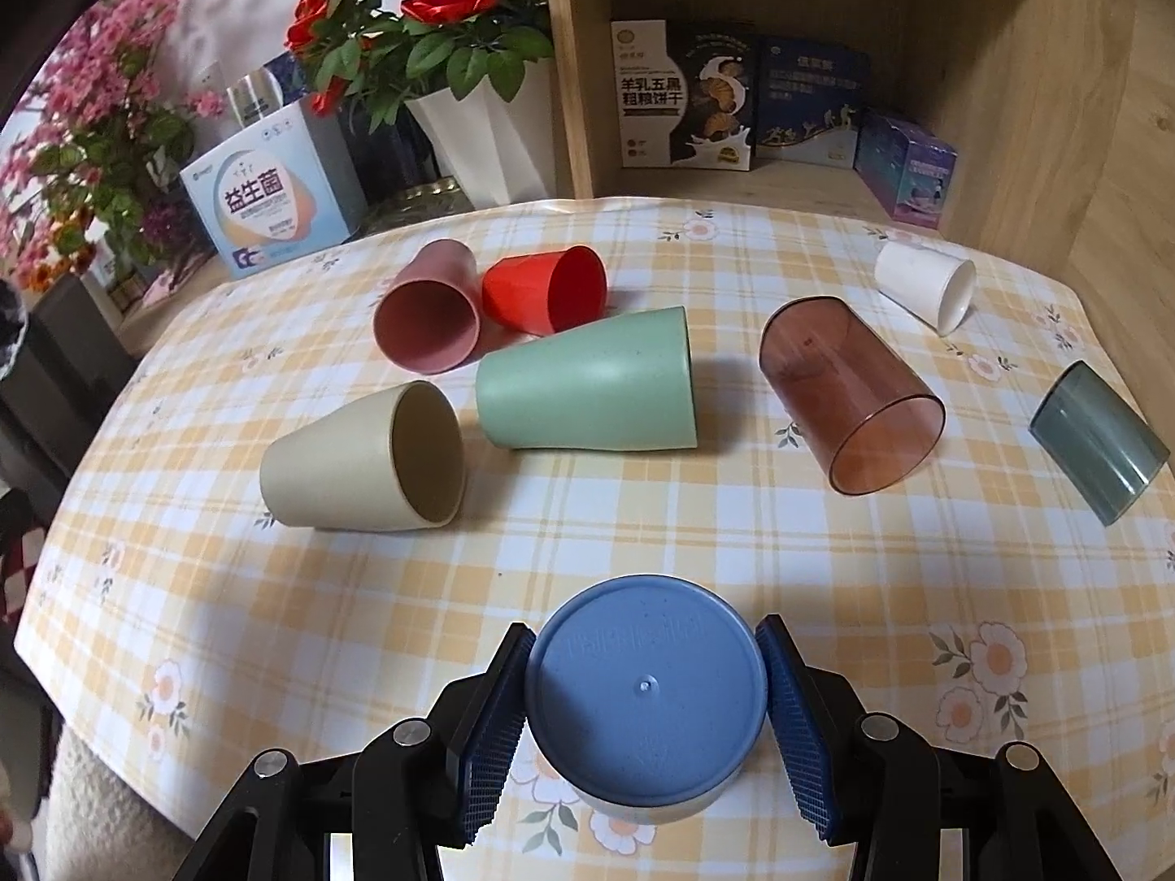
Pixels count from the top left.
[request] Tell me which way the white cup at column 933, row 284 should move sideways to be centred in the frame.
(a) right
(b) left
[reply] b
[request] Is the green cup at column 611, row 383 too wide for the robot's fingers, which open to 3 cm?
(a) No
(b) Yes
[reply] b
[request] Quick one: in the image, is the white cup at column 933, row 284 right of the green cup at column 611, row 383 or left of it?
(a) left
(b) right
[reply] b
[request] Keeping the red cup at column 539, row 294 where it is, which way must the white cup at column 933, row 284 be moved to reach it, right or left?
(a) left
(b) right
[reply] a
